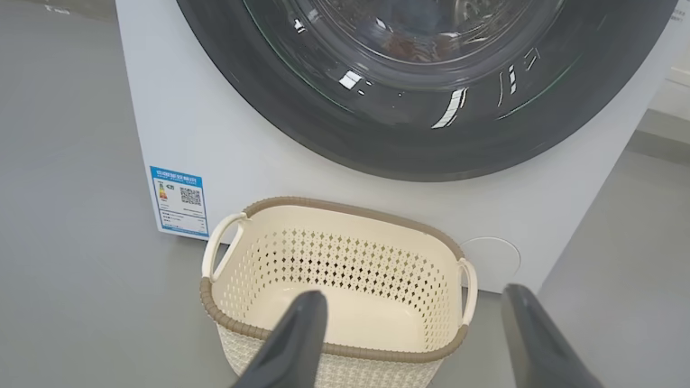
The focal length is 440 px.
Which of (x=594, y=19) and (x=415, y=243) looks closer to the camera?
(x=594, y=19)

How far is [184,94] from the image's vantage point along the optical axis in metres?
0.526

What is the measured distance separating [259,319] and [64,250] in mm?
279

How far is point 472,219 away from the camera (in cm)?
56.4

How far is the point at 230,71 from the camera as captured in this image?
471mm

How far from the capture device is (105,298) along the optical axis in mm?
586

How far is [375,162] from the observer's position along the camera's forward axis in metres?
0.491

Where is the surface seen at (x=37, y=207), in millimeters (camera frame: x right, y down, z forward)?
(-428, 22, 694)

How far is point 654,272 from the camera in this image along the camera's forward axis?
2.447 feet

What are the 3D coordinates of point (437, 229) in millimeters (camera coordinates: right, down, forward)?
(121, 47, 564)

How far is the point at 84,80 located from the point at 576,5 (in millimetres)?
962

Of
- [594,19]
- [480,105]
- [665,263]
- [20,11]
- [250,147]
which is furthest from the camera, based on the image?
[20,11]

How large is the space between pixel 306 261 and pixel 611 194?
0.781 metres

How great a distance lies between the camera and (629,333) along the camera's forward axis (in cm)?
61.8

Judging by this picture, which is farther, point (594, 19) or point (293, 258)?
point (293, 258)

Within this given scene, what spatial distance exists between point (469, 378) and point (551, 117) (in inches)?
13.27

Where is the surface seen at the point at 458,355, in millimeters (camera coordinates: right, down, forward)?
(150, 216, 560)

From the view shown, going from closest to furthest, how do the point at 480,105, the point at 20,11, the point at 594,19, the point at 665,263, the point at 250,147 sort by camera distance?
the point at 594,19
the point at 480,105
the point at 250,147
the point at 665,263
the point at 20,11

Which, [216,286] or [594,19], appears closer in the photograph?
[594,19]

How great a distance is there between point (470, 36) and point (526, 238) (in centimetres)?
27.6

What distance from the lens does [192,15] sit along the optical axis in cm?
44.2

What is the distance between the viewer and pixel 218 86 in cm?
51.2

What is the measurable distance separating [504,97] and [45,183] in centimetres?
68.2
